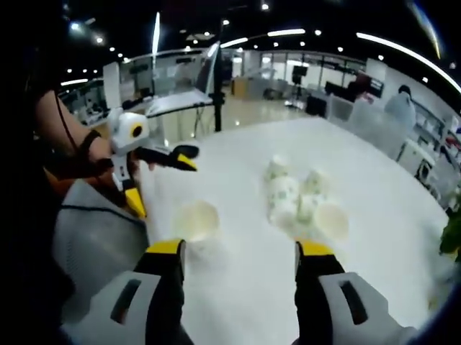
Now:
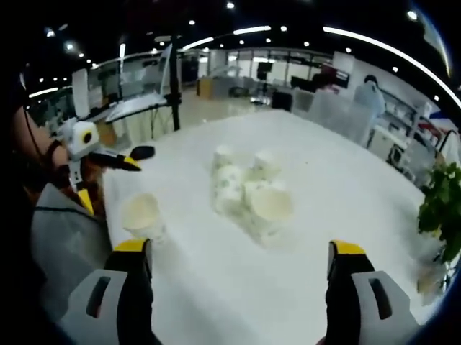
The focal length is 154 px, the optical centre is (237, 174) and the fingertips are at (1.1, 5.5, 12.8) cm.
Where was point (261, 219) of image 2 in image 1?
[322, 236]
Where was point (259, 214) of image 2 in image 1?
[321, 231]
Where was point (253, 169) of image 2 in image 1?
[307, 182]
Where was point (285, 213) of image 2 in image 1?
[343, 231]
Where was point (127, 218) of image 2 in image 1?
[183, 225]
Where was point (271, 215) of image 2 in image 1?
[333, 232]
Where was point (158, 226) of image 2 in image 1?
[217, 237]
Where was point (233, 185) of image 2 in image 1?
[291, 198]
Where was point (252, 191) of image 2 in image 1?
[311, 205]
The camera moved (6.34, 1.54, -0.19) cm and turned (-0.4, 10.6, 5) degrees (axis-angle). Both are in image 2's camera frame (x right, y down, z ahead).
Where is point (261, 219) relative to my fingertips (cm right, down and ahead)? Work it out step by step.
In image 1: (322, 236)
Lens distortion: too large to triangulate
Depth by eye ~ 21.9 cm
Right of the camera ~ 3.6 cm
Down from the camera ~ 6.7 cm
From the fingertips = (right, down, depth) - fingertips = (3.6, 6.7, 21.9) - (1.1, 5.5, 12.8) = (2.5, 1.2, 9.1) cm
Is that point where the fingertips would close? no
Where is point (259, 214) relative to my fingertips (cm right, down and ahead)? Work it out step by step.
In image 1: (321, 231)
Lens distortion: too large to triangulate
Depth by eye ~ 21.9 cm
Right of the camera ~ 3.2 cm
Down from the camera ~ 5.9 cm
From the fingertips = (right, down, depth) - fingertips = (3.2, 5.9, 21.9) - (1.1, 5.5, 12.8) = (2.1, 0.4, 9.1) cm
Is that point where the fingertips would close? no
